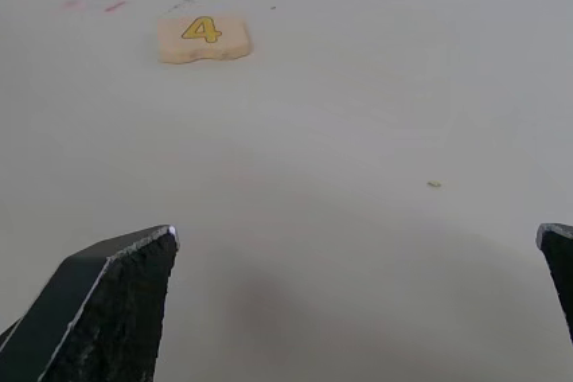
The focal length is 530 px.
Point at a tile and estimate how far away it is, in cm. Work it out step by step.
Location: (190, 38)
Endpoints: (159, 41), (248, 35)
Apparent size = sqrt((248 - 159)^2 + (41 - 35)^2) = 89 px
Physical size: about 3.5 cm
Depth = focal length * physical size / apparent size = 530 * 3.5 / 89 = 20.8 cm
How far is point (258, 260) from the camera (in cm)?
13.5
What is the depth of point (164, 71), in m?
0.199
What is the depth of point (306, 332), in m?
0.120
